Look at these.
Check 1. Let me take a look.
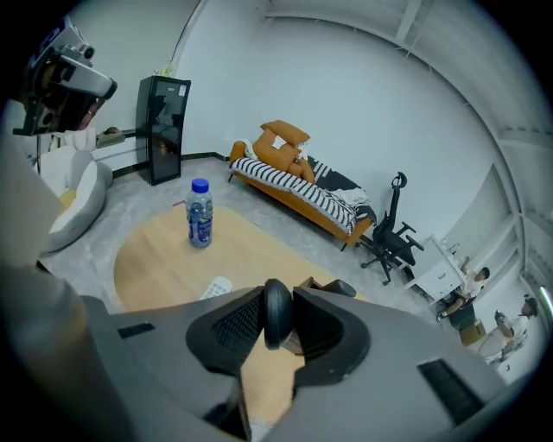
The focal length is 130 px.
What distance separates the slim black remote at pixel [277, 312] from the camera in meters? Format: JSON {"answer_m": 0.08}
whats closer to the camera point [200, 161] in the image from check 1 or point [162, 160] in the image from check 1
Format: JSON {"answer": "point [162, 160] in the image from check 1"}
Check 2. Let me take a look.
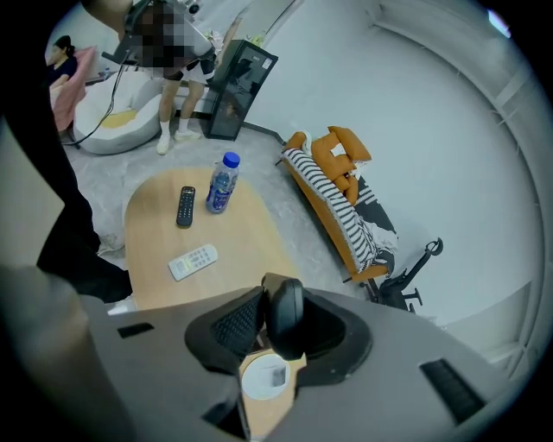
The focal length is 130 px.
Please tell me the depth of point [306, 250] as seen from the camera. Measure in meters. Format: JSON {"answer_m": 1.21}
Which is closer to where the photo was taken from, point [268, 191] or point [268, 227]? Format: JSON {"answer": "point [268, 227]"}
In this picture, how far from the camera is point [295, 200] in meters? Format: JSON {"answer_m": 1.51}
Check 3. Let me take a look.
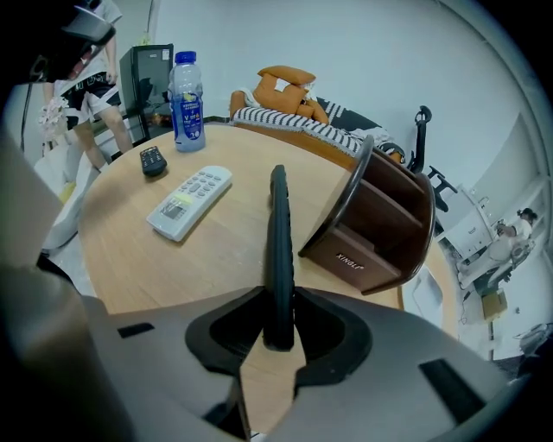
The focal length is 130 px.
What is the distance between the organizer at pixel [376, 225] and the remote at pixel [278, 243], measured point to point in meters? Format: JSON {"answer_m": 0.11}
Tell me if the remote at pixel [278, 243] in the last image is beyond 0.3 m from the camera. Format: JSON {"answer": false}
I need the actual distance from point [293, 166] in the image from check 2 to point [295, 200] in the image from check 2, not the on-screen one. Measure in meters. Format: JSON {"answer_m": 0.40}
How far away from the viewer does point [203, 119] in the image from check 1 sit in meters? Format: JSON {"answer_m": 1.48}
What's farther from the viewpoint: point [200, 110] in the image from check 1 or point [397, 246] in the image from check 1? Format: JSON {"answer": "point [200, 110] in the image from check 1"}
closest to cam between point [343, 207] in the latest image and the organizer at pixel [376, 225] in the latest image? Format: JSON {"answer": "point [343, 207] in the latest image"}
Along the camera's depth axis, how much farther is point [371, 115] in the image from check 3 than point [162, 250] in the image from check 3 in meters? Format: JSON {"answer_m": 0.93}
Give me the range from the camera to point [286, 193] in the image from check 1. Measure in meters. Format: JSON {"answer_m": 1.31}
